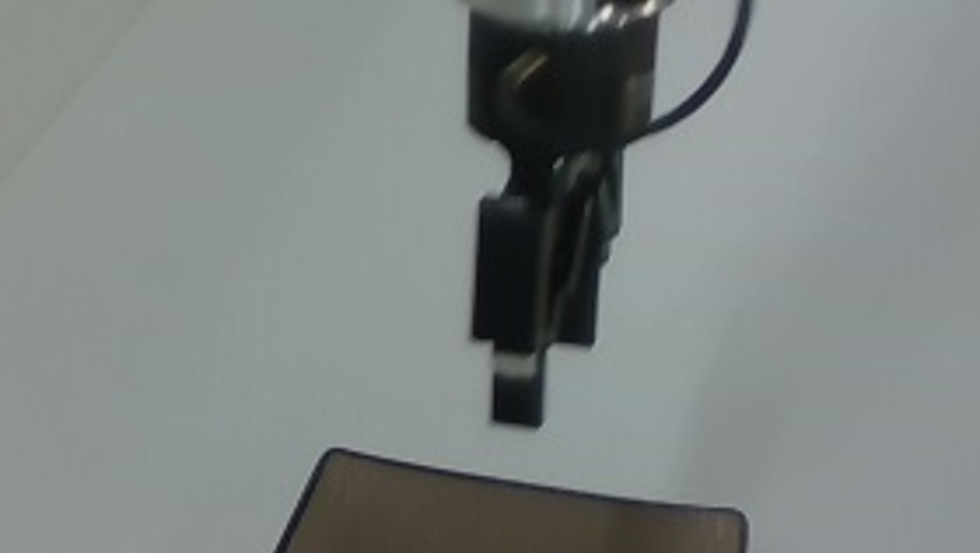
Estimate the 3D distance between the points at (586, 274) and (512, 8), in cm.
16.3
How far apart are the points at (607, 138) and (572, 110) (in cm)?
1.9
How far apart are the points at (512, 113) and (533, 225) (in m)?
0.050
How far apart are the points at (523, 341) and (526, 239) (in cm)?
4.0
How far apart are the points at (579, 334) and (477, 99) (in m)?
0.146
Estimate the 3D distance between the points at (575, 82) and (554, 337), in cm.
16.2
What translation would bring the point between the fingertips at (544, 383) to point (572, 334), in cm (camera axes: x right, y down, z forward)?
1.7, -2.1, 3.4
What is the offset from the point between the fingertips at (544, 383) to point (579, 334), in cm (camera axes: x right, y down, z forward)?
2.0, -2.1, 3.2
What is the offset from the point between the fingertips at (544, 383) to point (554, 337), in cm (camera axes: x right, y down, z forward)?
1.0, -1.9, 3.8
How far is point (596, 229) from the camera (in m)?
0.900
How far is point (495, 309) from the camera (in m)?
0.849
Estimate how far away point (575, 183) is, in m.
0.859
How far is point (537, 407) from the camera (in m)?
0.859
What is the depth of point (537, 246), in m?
0.811
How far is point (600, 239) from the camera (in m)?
0.907
